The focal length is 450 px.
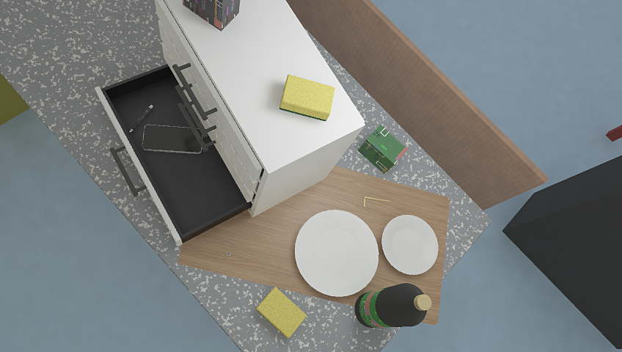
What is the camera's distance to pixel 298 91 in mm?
874

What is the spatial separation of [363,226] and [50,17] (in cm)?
102.7

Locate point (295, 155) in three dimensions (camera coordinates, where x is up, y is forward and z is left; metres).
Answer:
(0.040, 0.867, 0.029)

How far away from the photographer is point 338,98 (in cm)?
92.8

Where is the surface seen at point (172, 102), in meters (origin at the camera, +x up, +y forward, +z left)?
(0.198, 1.205, 0.371)

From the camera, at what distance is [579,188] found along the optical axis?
190.6 centimetres

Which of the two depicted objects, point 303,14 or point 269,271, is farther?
point 303,14

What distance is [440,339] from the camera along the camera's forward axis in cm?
199.6

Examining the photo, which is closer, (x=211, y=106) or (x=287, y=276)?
(x=211, y=106)

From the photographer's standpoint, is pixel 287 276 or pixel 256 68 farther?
pixel 287 276

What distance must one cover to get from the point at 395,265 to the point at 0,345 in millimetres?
1488

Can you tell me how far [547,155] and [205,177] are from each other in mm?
2034

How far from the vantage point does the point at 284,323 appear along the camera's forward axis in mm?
1070

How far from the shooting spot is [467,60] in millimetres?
2550

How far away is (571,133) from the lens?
2.54 metres

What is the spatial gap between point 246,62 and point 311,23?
772mm

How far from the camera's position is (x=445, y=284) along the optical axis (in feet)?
6.85
